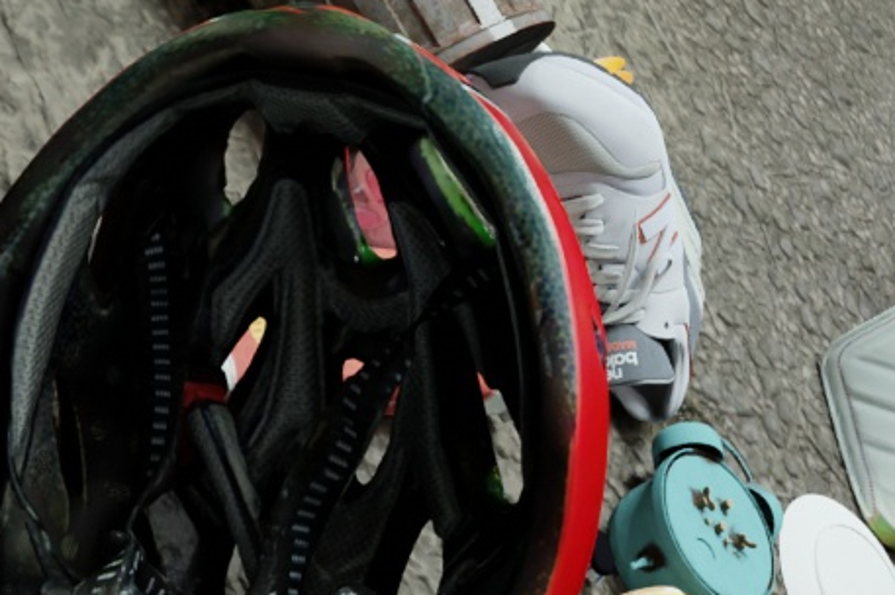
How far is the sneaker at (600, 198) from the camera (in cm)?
89.3
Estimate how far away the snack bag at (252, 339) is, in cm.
78.0
